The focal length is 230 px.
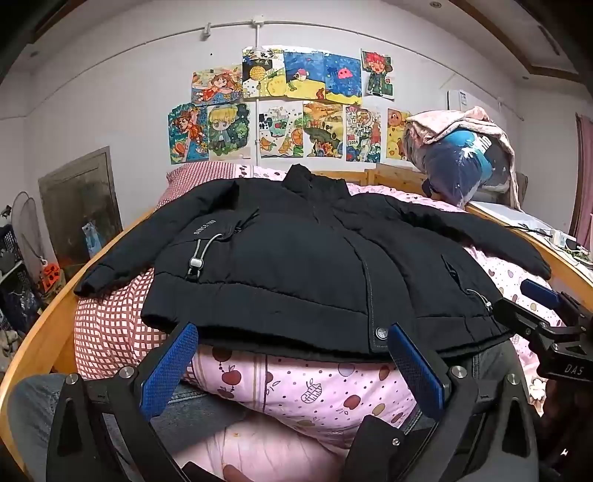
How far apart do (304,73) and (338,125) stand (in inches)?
14.99

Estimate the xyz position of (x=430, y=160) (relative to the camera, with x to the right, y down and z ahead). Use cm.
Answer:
(52.3, -37.0, 70.0)

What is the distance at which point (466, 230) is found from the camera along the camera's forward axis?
363 mm

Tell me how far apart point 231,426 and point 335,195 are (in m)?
0.671

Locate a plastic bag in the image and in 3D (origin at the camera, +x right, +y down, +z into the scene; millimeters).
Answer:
(463, 163), at (583, -323, 577)

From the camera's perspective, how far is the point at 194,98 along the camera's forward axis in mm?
979

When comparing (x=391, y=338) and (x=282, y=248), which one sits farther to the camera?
(x=282, y=248)

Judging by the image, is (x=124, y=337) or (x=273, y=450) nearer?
(x=124, y=337)

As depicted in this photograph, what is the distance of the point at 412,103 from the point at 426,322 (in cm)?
159.9

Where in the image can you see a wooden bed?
(45,334)

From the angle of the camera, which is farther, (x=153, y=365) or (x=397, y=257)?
(x=397, y=257)

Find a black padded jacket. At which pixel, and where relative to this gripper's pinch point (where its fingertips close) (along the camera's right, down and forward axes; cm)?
[297, 260], offset (0.5, -3.3, 8.9)

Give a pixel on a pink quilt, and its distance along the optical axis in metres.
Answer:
[307,389], 0.196 metres

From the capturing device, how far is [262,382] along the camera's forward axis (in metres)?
0.191

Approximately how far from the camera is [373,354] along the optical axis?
0.178 metres

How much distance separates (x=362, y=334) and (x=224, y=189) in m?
0.345

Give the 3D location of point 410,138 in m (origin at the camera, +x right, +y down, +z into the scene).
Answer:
(0.509, -0.516, 0.801)

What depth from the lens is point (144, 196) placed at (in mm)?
1181

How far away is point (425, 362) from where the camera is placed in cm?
7.2

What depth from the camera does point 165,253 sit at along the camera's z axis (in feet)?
0.679

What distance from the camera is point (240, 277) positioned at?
19.3 cm
